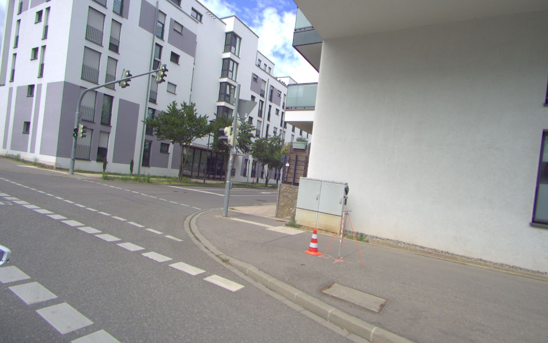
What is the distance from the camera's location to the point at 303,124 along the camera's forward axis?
36.9 feet

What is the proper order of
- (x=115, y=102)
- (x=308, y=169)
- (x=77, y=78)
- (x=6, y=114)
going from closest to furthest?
(x=308, y=169) < (x=77, y=78) < (x=115, y=102) < (x=6, y=114)

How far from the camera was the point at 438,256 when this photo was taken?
23.7ft

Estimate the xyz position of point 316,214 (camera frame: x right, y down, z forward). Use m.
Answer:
(1.31, 1.06, 8.86)

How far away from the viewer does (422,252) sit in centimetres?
742

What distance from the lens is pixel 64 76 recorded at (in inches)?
780

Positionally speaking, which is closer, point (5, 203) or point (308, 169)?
point (5, 203)

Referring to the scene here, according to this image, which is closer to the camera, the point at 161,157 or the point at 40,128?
the point at 40,128

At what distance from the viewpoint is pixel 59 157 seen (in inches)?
790

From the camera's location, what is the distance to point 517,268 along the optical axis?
6991 millimetres

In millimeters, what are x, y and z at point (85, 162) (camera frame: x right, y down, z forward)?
(-14513, -1224, 21582)

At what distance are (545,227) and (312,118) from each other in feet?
23.4

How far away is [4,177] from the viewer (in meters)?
12.3

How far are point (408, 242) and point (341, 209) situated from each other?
2.15 metres

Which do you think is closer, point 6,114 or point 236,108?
point 236,108

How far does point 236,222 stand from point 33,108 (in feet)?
76.9

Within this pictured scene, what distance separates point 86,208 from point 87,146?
1705 centimetres

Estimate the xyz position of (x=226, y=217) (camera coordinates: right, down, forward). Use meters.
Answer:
(-1.58, 1.21, 9.11)

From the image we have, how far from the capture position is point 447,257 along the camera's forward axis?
7.19m

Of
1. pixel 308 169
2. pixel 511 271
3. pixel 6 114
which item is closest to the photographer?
pixel 511 271

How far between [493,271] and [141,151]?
2589cm

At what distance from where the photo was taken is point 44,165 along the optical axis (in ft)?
63.5

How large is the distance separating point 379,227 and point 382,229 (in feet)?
0.37
